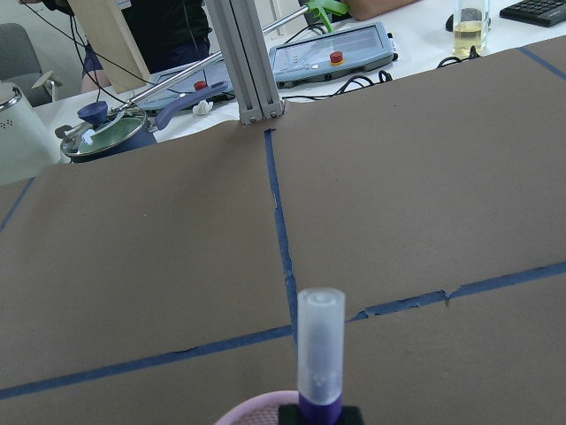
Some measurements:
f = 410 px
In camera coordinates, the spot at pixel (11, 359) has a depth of 393 mm.
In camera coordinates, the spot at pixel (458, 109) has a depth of 537 mm.
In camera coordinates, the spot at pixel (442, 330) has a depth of 313 mm.
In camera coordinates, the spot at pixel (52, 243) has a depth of 523 mm.
